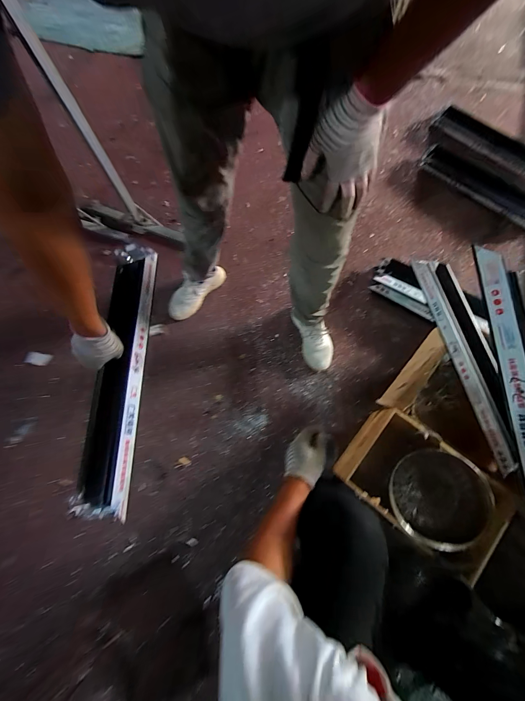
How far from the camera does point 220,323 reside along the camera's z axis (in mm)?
1152

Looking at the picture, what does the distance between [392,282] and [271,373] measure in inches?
23.31

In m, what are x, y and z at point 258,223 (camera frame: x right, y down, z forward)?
(-0.018, -0.619, 1.335)

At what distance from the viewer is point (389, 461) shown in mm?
948

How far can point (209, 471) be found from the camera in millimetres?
1006

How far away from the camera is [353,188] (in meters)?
0.491

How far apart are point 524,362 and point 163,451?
106.3 centimetres

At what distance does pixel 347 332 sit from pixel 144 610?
1.173m

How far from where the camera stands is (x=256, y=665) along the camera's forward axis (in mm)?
259

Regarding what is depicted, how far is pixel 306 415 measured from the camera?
3.342 ft

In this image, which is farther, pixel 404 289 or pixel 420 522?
pixel 404 289

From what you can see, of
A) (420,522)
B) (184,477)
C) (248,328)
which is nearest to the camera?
(420,522)

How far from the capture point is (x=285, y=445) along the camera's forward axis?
993mm

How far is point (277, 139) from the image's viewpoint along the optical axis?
1.438 m

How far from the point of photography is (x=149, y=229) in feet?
4.225

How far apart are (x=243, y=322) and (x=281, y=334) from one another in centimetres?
16.8

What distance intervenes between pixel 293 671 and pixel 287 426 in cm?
77.4

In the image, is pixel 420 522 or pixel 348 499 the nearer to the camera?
pixel 348 499

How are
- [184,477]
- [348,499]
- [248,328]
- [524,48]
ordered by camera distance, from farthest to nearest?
[524,48]
[248,328]
[184,477]
[348,499]

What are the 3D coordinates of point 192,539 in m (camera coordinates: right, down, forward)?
(-0.239, 0.640, 0.936)

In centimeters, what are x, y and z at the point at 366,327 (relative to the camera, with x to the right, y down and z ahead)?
(42.2, -9.7, 112.0)

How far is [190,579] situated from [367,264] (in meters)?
1.358

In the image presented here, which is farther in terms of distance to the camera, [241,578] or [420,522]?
[420,522]
